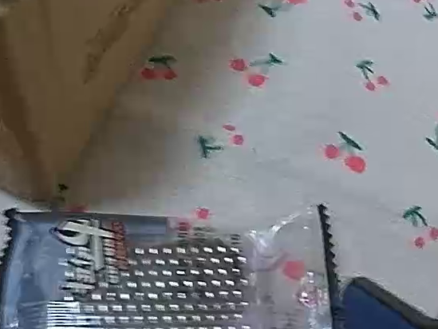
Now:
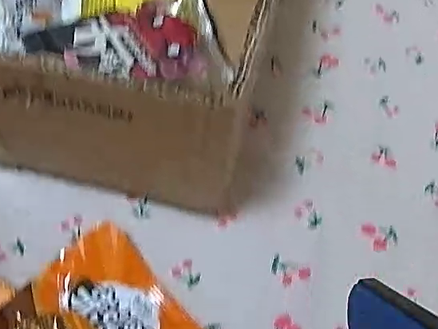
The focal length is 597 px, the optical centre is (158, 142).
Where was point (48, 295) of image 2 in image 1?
out of view
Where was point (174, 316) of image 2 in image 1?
out of view
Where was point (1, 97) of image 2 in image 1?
out of view
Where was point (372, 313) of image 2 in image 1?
on the gripper
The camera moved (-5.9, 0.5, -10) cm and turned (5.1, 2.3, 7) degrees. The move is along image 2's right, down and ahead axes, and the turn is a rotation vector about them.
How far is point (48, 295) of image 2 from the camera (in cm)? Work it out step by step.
In image 1: out of view, so can't triangulate
Depth ≈ 23.5 cm
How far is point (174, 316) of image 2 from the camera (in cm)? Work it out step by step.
In image 1: out of view, so can't triangulate
Depth ≈ 23.3 cm
